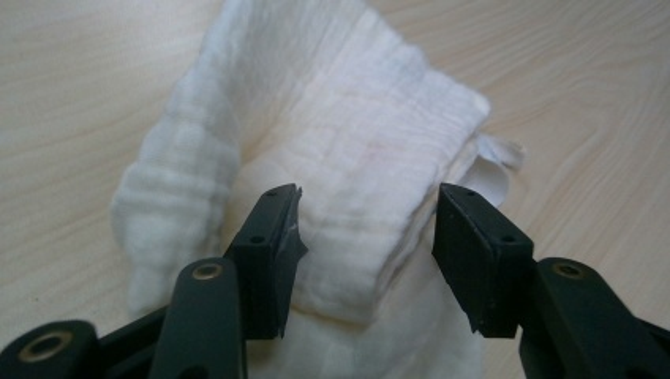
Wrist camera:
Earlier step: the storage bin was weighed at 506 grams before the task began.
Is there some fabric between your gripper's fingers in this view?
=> Yes, there is fabric between my fingers in this view.
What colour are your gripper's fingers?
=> Black
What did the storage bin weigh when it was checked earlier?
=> The storage bin weighed 506 grams.
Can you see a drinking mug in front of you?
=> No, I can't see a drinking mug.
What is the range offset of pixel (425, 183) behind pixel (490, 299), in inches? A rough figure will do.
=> 2
